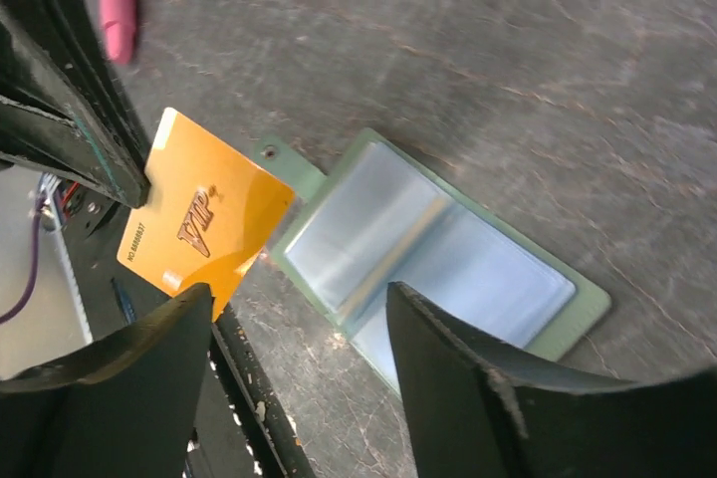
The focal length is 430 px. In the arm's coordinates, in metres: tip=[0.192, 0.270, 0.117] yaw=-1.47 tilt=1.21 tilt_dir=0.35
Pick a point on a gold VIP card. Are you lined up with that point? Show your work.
Gold VIP card: pixel (197, 233)
Where the gripper would land, going straight down: (407, 311)
Offset right in the image ≈ -0.040 m
Offset up in the image ≈ 0.024 m
Image right, in the arm's axes = (cos(yaw), sin(yaw)) = (cos(-1.47), sin(-1.47)) = (0.101, -0.995)
Image up, in the arm's axes = (-sin(yaw), cos(yaw)) = (0.995, 0.101)
Move = offset right × image right + offset up × image up = -0.040 × (0.101, -0.995) + 0.024 × (0.995, 0.101) = (0.020, 0.042) m
Goal = tip + move = (0.192, 0.270) + (0.020, 0.042) = (0.212, 0.312) m
Length of the move = √(0.020² + 0.042²) = 0.047 m
Lined up (within 0.02 m)? 0.047 ≥ 0.02, so no
